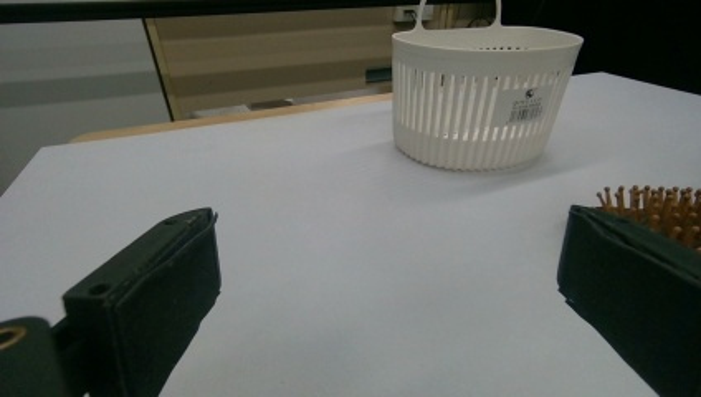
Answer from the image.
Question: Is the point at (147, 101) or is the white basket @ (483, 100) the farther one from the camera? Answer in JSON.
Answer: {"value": "point at (147, 101)"}

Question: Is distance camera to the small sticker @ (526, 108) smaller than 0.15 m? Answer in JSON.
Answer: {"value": false}

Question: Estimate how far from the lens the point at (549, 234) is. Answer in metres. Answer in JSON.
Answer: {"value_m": 0.239}

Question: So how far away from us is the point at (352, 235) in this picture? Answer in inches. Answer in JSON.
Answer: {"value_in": 9.5}

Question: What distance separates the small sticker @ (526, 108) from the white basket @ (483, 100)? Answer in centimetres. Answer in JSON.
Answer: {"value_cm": 3.9}

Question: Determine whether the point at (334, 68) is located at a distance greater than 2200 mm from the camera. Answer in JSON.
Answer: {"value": false}

